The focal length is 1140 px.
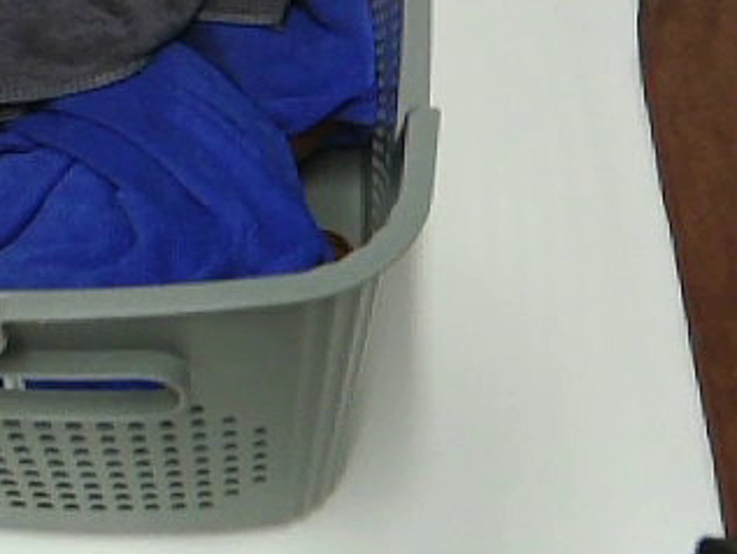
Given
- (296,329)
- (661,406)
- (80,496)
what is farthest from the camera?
(661,406)

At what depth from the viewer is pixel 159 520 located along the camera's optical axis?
444mm

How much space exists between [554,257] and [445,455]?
0.403ft

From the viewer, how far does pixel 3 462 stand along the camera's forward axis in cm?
39.5

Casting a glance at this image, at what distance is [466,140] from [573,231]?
0.248 feet

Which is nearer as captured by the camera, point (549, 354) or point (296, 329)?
point (296, 329)

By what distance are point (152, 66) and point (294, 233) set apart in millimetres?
108

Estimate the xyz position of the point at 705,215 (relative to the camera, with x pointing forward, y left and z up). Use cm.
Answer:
(58.7, -16.4, 3.0)

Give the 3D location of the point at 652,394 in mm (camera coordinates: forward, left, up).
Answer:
(523, -125, -52)

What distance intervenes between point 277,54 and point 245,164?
75mm

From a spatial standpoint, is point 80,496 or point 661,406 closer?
point 80,496

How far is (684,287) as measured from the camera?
0.560 meters

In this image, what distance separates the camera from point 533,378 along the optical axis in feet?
1.717

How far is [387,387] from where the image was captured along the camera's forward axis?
515 millimetres

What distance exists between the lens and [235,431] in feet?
1.252

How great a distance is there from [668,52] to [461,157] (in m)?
0.139

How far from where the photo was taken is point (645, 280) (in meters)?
0.560

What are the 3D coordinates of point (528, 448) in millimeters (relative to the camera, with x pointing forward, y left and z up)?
(503, -69, -74)

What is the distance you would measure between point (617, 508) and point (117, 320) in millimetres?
266

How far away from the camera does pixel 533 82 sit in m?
0.633

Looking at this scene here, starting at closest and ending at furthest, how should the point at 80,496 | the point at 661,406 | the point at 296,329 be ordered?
1. the point at 296,329
2. the point at 80,496
3. the point at 661,406

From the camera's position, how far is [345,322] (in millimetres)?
335
